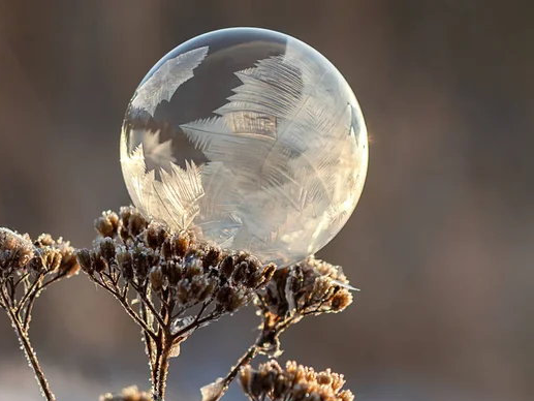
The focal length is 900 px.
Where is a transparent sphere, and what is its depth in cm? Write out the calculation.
Position in the image: (247, 144)
Edges: (131, 100), (363, 185)
Span in the image = √((363 − 131)² + (185 − 100)²) = 247 px
Real span ≈ 4.8 cm
Depth = focal length × real span ÷ span in the image = 900 × 4.8 ÷ 247 = 17.5 cm
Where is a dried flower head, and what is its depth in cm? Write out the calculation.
Position in the image: (170, 270)
Edges: (77, 251), (253, 292)
Span in the image = √((253 − 77)² + (292 − 251)²) = 181 px
Real span ≈ 3.6 cm
Depth = focal length × real span ÷ span in the image = 900 × 3.6 ÷ 181 = 17.9 cm
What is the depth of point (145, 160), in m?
0.18
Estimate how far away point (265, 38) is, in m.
0.18
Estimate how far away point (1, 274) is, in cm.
19.6
